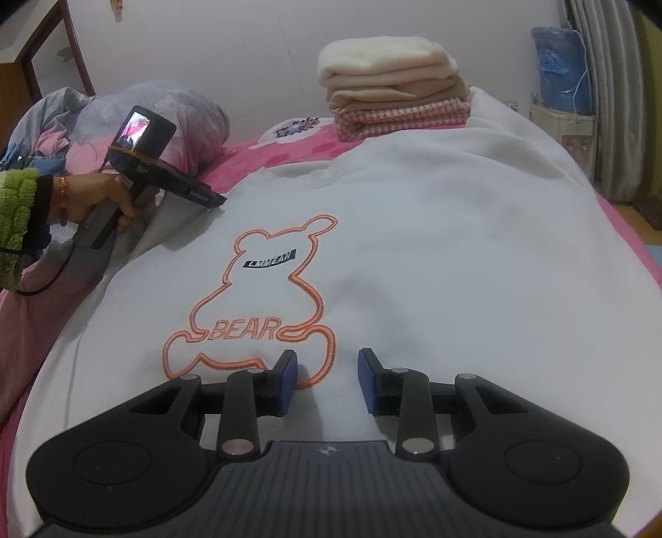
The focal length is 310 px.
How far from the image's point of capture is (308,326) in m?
0.179

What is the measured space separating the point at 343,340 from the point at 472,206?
0.137 meters

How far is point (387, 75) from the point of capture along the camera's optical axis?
1.278 feet

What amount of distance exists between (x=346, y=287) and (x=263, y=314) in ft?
0.188

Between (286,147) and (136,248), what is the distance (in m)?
0.344

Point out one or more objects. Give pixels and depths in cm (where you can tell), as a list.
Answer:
- bunched grey-pink duvet (198,123): 51.4 cm
- blue bottle (559,66)
- white sweatshirt (435,257): 18.7 cm

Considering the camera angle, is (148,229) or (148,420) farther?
(148,229)

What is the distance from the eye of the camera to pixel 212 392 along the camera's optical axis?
8.5 centimetres

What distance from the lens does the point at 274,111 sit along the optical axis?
50.50 inches

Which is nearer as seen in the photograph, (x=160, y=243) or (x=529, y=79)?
(x=160, y=243)

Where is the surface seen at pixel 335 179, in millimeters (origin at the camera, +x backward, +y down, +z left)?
(-316, -113, -6)

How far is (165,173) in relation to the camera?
0.964ft

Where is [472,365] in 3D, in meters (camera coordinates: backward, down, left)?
(-0.128, 0.037, -0.066)

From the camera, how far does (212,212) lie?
360 mm

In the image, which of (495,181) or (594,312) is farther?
(495,181)

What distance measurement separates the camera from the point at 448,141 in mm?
248

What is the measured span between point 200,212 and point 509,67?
4.632ft

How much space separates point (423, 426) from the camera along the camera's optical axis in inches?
2.55
